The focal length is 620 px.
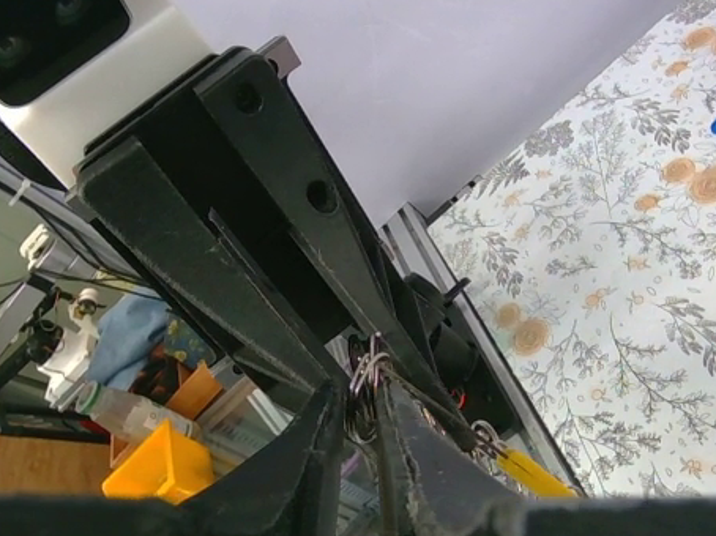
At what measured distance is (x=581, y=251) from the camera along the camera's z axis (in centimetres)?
58.8

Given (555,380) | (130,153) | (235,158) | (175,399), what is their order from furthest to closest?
(175,399)
(555,380)
(235,158)
(130,153)

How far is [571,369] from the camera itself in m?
0.520

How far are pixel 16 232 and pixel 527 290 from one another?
2.239m

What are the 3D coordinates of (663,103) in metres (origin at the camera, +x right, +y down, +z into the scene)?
(0.306, -0.165, 0.626)

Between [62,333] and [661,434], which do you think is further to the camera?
[62,333]

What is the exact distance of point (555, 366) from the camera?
53.3 centimetres

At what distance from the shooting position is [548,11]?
29.32 inches

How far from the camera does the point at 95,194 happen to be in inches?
6.38

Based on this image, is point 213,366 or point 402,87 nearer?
point 213,366

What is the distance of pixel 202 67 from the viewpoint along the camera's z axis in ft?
0.606

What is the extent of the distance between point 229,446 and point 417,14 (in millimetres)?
586

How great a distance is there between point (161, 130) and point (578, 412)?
1.391 feet

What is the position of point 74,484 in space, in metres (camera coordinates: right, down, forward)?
(-1.044, 0.799, 2.216)

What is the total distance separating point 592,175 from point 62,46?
56.8 centimetres

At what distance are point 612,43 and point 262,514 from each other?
33.06 inches

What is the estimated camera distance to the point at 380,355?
167 mm

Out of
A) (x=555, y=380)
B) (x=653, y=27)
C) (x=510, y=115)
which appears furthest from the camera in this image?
(x=510, y=115)

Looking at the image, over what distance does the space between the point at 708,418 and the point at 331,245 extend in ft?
1.216

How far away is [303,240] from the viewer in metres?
0.176

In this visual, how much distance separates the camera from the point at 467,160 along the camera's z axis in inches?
32.66

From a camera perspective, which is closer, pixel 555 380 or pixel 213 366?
pixel 213 366

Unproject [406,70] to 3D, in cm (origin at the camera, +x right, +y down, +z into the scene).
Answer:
(5.7, -23.4, 75.0)
